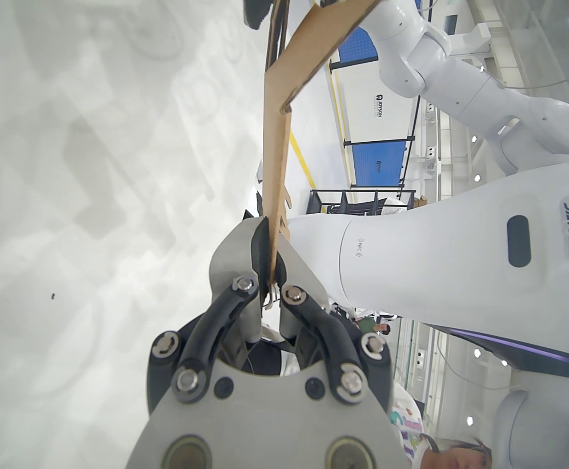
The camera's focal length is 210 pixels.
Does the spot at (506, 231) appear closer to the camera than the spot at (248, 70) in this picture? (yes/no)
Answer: yes
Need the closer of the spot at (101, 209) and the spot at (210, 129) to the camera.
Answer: the spot at (101, 209)
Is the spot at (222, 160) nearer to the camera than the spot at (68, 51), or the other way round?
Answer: the spot at (68, 51)
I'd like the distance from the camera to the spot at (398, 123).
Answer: 302.8 centimeters
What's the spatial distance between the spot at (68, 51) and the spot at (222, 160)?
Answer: 21.0 centimeters
